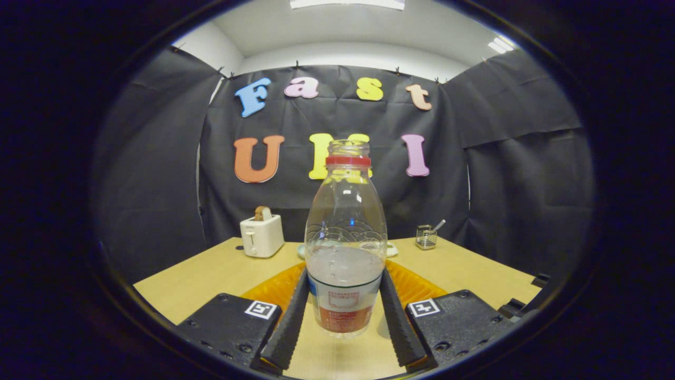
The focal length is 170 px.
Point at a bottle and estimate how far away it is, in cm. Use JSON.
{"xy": [345, 228], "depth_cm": 10.1}
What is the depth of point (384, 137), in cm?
98.9
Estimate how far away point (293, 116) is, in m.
0.930
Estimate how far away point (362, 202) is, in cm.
10.4
